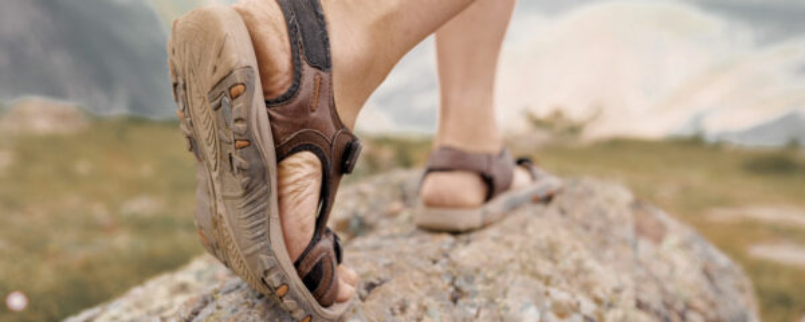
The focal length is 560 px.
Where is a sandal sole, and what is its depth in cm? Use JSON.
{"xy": [487, 208], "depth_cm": 72.5}
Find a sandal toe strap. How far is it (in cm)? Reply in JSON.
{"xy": [321, 267], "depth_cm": 48.1}
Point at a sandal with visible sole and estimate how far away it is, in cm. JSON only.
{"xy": [495, 189], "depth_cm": 76.0}
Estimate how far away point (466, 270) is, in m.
0.612
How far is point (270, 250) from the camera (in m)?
0.442
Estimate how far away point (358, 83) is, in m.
0.490
